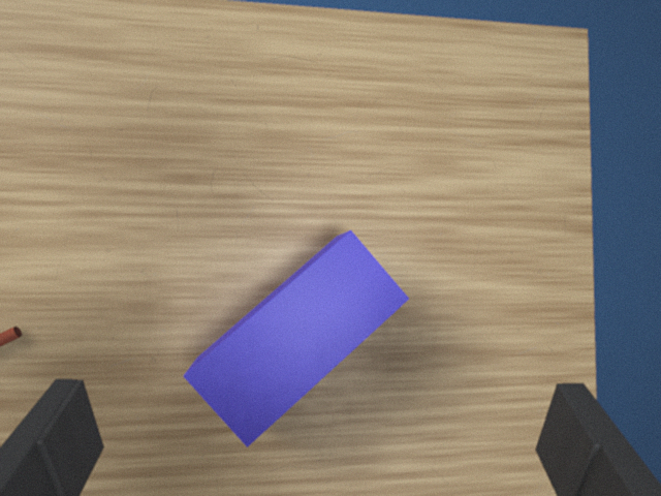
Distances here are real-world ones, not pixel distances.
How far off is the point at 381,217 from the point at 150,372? approx. 147 millimetres
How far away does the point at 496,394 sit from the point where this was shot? approx. 260 millimetres
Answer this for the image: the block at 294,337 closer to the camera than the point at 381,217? yes
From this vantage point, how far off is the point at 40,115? approx. 232 millimetres
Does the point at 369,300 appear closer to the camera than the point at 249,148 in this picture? yes
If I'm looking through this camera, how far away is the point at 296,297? approx. 204 millimetres
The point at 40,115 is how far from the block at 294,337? approx. 172 millimetres
